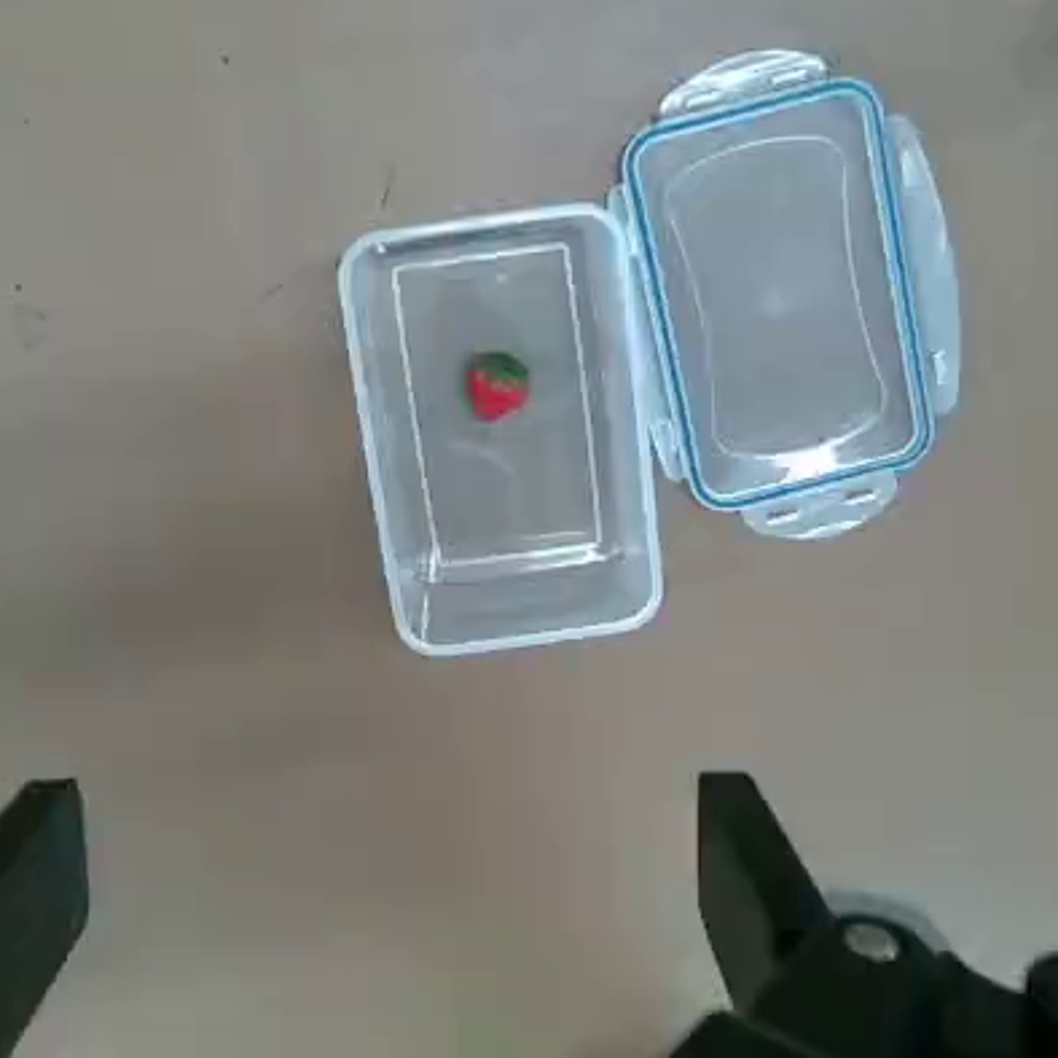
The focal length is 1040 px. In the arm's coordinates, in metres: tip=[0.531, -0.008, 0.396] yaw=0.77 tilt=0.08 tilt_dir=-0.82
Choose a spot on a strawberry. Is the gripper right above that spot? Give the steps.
Strawberry: pixel (498, 385)
Going straight down, the gripper lands at: (444, 376)
Offset right in the image ≈ 0.027 m
Offset up in the image ≈ -0.002 m
Image right, in the arm's axes = (cos(yaw), sin(yaw)) = (cos(0.77), sin(0.77)) = (0.718, 0.696)
Image up, in the arm's axes = (-sin(yaw), cos(yaw)) = (-0.696, 0.718)
Move = offset right * image right + offset up * image up = 0.027 * (0.718, 0.696) + (-0.002) * (-0.696, 0.718) = (0.021, 0.017) m
Goal = tip + move = (0.531, -0.008) + (0.021, 0.017) = (0.552, 0.009) m
Distance to move = sqrt(0.021^2 + 0.017^2) = 0.027 m
Lined up (within 0.02 m)? 0.027 >= 0.02, so no
